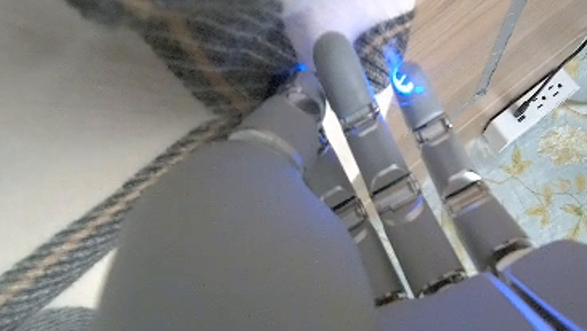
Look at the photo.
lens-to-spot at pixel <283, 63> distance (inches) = 5.6
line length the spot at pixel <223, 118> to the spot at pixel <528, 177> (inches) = 24.9
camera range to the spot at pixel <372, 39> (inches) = 6.3
